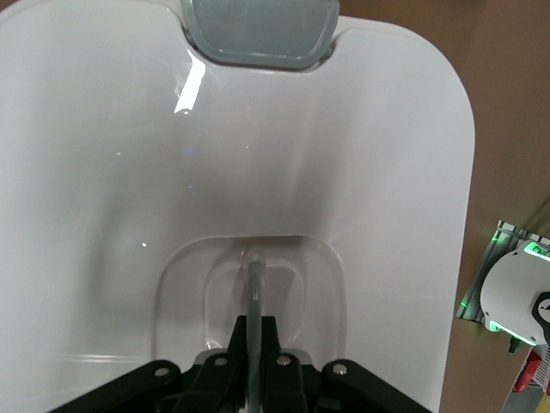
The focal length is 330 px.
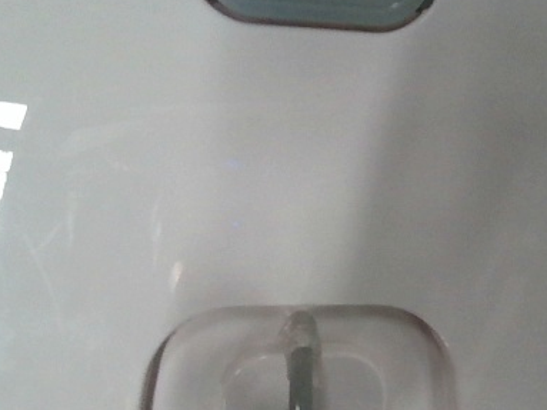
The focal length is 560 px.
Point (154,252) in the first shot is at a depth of 16.9 centimeters.
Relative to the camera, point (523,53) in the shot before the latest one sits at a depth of 50.6 centimeters.
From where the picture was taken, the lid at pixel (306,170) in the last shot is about 17.2 centimeters away.
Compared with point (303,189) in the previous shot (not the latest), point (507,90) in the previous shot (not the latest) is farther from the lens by 34.0 centimeters.
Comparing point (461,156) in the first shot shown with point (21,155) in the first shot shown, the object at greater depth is point (461,156) in the first shot shown.
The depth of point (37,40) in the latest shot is 16.0 centimeters.
